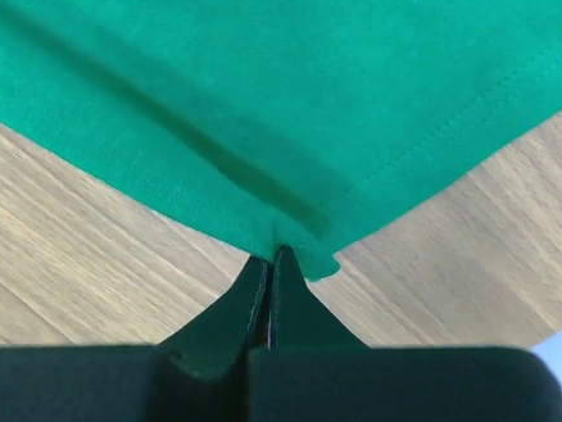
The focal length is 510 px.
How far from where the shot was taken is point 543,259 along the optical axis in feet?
0.628

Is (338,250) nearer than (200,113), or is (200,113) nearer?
(200,113)

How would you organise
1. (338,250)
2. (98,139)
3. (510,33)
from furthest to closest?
(338,250) > (98,139) > (510,33)

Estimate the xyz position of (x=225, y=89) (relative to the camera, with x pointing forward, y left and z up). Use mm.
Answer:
(163, 18, 39)

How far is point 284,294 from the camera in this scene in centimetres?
10.6

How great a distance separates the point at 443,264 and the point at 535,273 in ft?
0.121

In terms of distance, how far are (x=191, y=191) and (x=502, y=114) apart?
0.108 meters

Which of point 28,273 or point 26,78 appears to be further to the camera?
point 28,273

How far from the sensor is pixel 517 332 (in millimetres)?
209

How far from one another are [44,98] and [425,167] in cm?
13.0

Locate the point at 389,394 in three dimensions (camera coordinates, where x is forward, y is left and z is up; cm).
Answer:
(3.2, -0.7, -1.2)

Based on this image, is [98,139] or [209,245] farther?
[209,245]

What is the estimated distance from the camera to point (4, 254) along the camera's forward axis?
201mm

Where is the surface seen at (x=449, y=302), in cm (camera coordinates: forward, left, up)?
(20.3, -6.8, -3.6)

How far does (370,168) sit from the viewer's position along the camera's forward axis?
174mm

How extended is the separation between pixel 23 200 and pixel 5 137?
25 millimetres

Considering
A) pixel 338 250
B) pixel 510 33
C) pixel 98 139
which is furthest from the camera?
pixel 338 250

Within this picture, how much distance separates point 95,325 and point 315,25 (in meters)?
0.151

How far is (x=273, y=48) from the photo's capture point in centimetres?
15.6

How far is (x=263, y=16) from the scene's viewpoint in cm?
15.1

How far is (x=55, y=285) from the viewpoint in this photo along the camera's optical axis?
207 mm

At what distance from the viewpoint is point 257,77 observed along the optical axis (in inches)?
6.32

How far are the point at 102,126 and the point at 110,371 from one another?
150 mm
